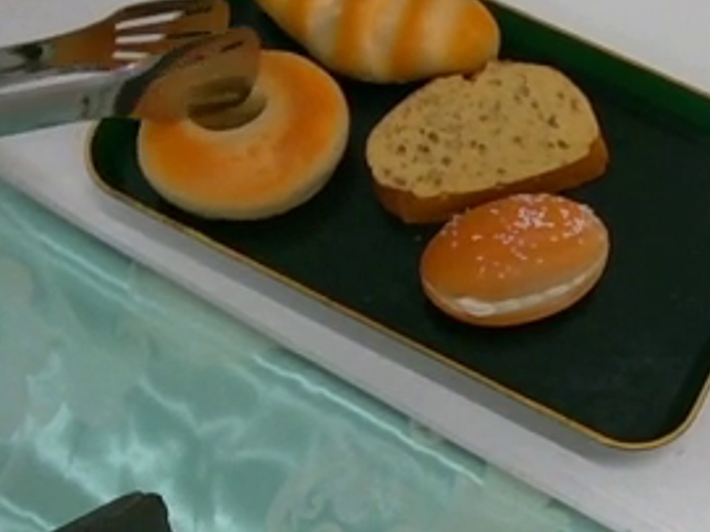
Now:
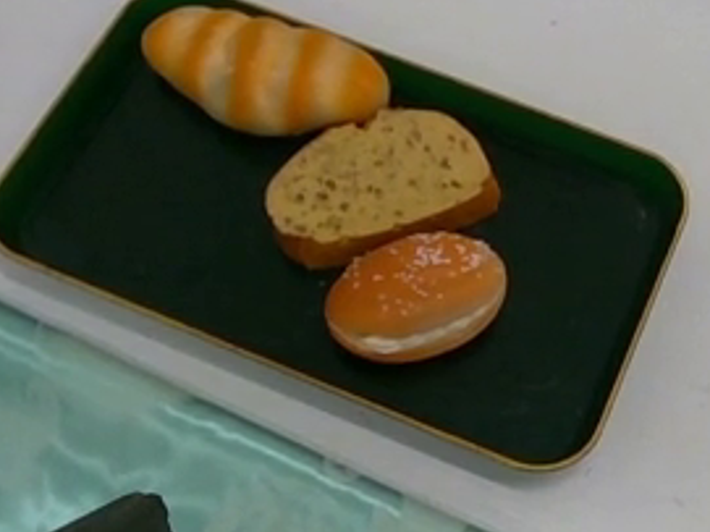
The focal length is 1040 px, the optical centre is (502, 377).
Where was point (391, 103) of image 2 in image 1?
[500, 55]
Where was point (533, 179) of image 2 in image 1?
[643, 143]
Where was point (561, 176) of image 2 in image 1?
[673, 142]
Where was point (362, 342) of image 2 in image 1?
[456, 302]
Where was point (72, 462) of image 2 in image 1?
[157, 405]
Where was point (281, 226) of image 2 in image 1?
[380, 177]
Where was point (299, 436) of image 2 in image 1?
[386, 394]
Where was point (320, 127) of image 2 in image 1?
[427, 76]
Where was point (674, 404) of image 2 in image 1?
out of view
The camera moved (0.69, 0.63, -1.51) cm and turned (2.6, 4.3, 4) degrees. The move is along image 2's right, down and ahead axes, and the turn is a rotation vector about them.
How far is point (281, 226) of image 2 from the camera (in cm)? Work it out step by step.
In image 1: (380, 177)
Lens distortion: small
Corrected for the turn = (380, 177) rotated by (-2.6, -4.3, -4) degrees = (289, 235)
Shift in y = 235 − 226 = 9 px, too small to triangulate
Depth ≈ 49.0 cm
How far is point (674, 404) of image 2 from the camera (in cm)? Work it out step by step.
In image 1: out of view, so can't triangulate
Depth ≈ 49.1 cm
